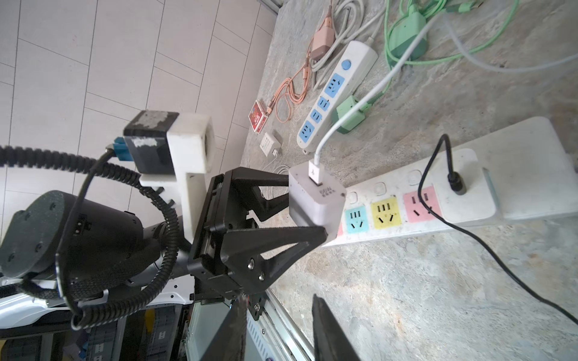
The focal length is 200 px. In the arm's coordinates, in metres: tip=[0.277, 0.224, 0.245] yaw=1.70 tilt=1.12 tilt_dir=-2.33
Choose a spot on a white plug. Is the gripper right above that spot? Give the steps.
White plug: pixel (315, 203)
Going straight down, the gripper lands at: (445, 282)
Gap right in the picture: about -0.020 m
Gap up in the picture: about 0.059 m
Picture right, in the arm's axes = (cos(yaw), sin(yaw)) = (cos(1.70), sin(1.70)) = (-0.129, 0.992)
Picture up, in the arm's axes = (-sin(yaw), cos(yaw)) = (-0.992, -0.129)
Move = gap right * picture right + gap up * picture up = -0.020 * (-0.129, 0.992) + 0.059 * (-0.992, -0.129) = (-0.056, -0.027) m
New position = tip + move = (0.277, 0.224) + (-0.056, -0.027) = (0.221, 0.197) m
Distance to move = sqrt((-0.056)^2 + (-0.027)^2) = 0.062 m
Lined up (within 0.02 m)? 0.062 >= 0.02, so no
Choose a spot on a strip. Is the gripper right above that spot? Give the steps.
Strip: pixel (476, 192)
Going straight down, the gripper lands at: (445, 282)
Gap right in the picture: about 0.057 m
Gap up in the picture: about 0.068 m
Picture right, in the arm's axes = (cos(yaw), sin(yaw)) = (cos(1.70), sin(1.70)) = (-0.129, 0.992)
Picture up, in the arm's axes = (-sin(yaw), cos(yaw)) = (-0.992, -0.129)
Move = gap right * picture right + gap up * picture up = 0.057 * (-0.129, 0.992) + 0.068 * (-0.992, -0.129) = (-0.075, 0.048) m
New position = tip + move = (0.277, 0.224) + (-0.075, 0.048) = (0.202, 0.272) m
Distance to move = sqrt((-0.075)^2 + 0.048^2) = 0.089 m
Lined up (within 0.02 m)? 0.089 >= 0.02, so no
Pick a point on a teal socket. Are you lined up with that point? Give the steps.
Teal socket: pixel (356, 219)
Going straight down, the gripper lands at: (445, 282)
Gap right in the picture: about -0.084 m
Gap up in the picture: about 0.075 m
Picture right, in the arm's axes = (cos(yaw), sin(yaw)) = (cos(1.70), sin(1.70)) = (-0.129, 0.992)
Picture up, in the arm's axes = (-sin(yaw), cos(yaw)) = (-0.992, -0.129)
Move = gap right * picture right + gap up * picture up = -0.084 * (-0.129, 0.992) + 0.075 * (-0.992, -0.129) = (-0.064, -0.093) m
New position = tip + move = (0.277, 0.224) + (-0.064, -0.093) = (0.213, 0.131) m
Distance to move = sqrt((-0.064)^2 + (-0.093)^2) = 0.113 m
Lined up (within 0.02 m)? 0.113 >= 0.02, so no
